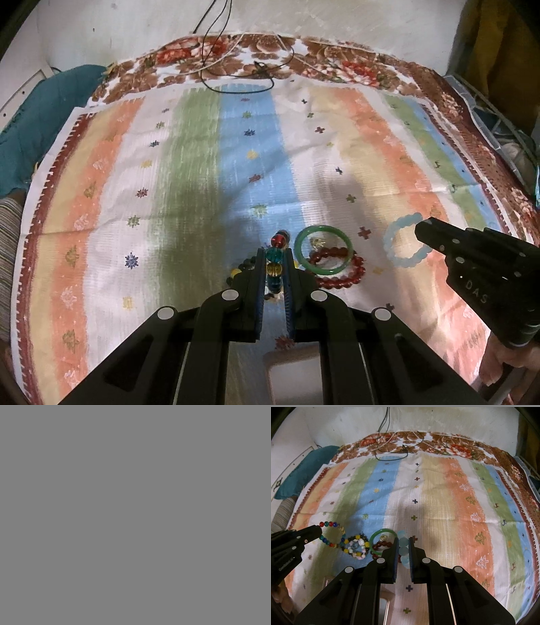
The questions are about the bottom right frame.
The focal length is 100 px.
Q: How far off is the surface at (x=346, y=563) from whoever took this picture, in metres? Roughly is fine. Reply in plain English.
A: The surface at (x=346, y=563) is at a depth of 0.22 metres.
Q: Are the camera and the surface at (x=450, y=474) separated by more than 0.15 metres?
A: yep
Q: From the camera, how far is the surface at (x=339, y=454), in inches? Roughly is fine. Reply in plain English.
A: The surface at (x=339, y=454) sits 23 inches from the camera.
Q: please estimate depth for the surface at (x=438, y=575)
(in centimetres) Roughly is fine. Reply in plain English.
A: The camera is separated from the surface at (x=438, y=575) by 6 centimetres.
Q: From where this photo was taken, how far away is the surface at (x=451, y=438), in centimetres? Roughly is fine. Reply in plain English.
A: The surface at (x=451, y=438) has a depth from the camera of 52 centimetres.
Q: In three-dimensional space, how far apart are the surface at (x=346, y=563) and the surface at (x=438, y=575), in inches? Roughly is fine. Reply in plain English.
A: The surface at (x=438, y=575) lies at a distance from the surface at (x=346, y=563) of about 10 inches.
